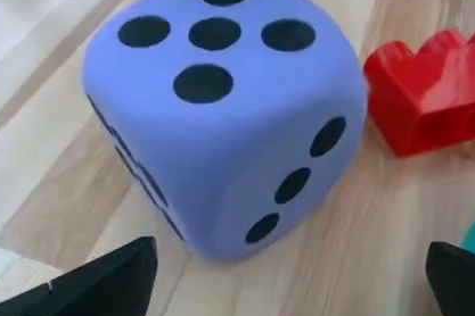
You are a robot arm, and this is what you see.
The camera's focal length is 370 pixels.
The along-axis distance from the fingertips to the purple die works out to 14 mm.
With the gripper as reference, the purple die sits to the left.
